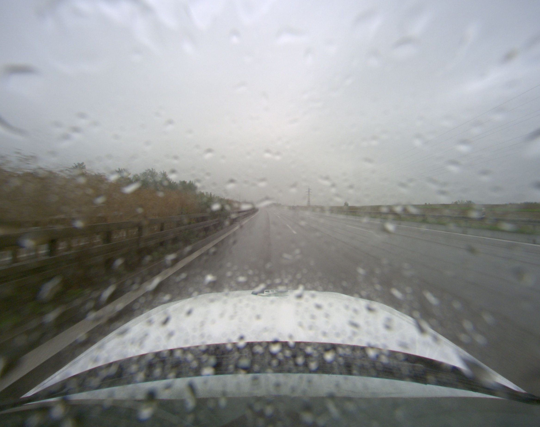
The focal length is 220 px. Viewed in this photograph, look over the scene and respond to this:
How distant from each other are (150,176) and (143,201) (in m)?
59.3

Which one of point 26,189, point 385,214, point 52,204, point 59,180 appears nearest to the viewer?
point 26,189

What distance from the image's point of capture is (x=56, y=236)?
12.2ft

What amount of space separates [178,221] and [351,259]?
21.9 feet

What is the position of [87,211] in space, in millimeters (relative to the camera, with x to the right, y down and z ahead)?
(-4228, -47, 5124)

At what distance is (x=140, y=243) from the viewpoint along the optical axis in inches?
226

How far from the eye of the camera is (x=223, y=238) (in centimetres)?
1104

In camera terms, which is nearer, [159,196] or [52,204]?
[52,204]

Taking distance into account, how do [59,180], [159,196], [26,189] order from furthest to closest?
[159,196] → [59,180] → [26,189]

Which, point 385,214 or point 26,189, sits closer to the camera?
point 26,189

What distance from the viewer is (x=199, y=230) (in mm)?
10093

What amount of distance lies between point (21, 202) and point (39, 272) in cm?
124

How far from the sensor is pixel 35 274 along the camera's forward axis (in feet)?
10.4

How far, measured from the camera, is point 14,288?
9.41 feet

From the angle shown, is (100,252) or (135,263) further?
(135,263)

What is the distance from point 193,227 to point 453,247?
403 inches

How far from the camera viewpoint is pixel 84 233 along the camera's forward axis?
423 cm

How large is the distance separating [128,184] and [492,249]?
11.9 metres

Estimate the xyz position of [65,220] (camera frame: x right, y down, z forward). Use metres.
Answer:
(-4.16, 0.13, 4.52)

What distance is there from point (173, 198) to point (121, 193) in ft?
12.1

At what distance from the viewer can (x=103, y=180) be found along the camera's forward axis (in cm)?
577

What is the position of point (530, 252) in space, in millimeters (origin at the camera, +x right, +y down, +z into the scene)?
(8118, 1183, 7203)

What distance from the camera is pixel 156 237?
6762 millimetres
